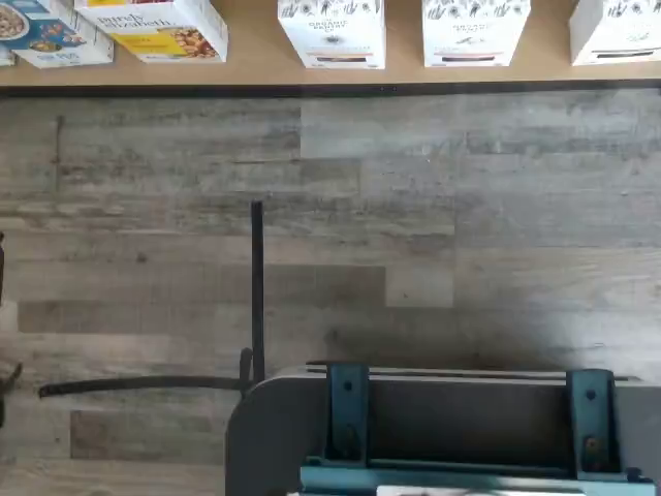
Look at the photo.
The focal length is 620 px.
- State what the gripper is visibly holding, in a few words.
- nothing visible
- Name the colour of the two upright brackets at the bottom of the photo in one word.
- teal
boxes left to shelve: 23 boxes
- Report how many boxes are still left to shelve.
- There are 23 boxes left to shelve.
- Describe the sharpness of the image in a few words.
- slightly soft, low resolution
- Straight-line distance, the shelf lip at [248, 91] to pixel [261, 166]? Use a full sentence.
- As the crow flies, the shelf lip at [248, 91] to pixel [261, 166] is 12.0 cm.
